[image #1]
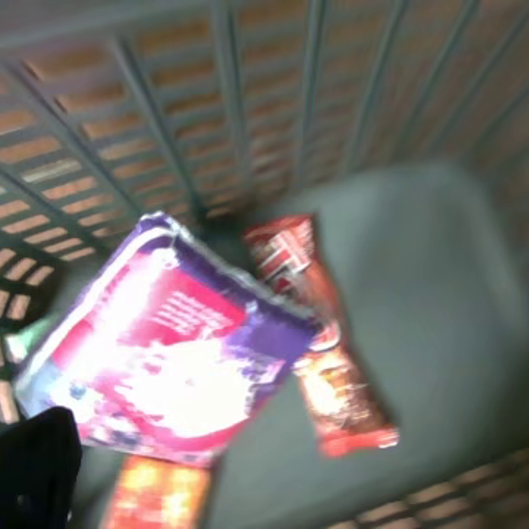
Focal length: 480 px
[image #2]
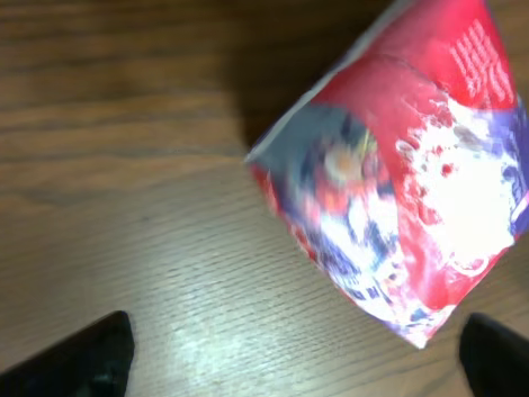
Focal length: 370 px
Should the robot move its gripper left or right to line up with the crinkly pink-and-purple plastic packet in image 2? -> Right.
